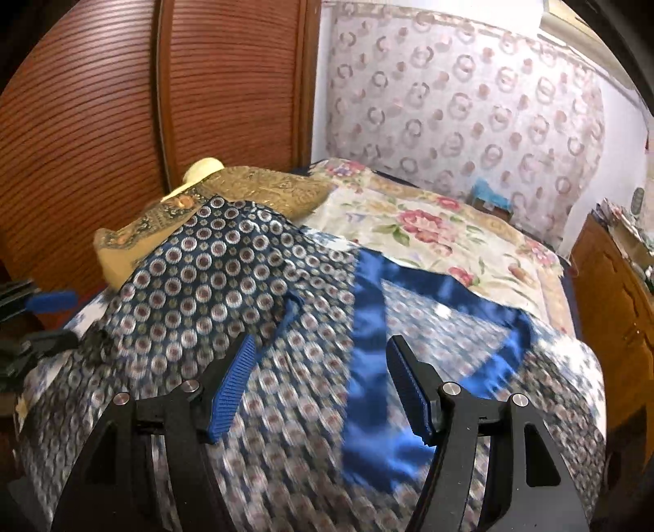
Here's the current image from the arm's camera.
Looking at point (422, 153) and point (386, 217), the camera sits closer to point (386, 217).
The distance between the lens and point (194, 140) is 71.7 cm.
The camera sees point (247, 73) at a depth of 73.9 cm.
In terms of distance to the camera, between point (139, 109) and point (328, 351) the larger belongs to point (139, 109).
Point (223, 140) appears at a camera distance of 82.3 cm.
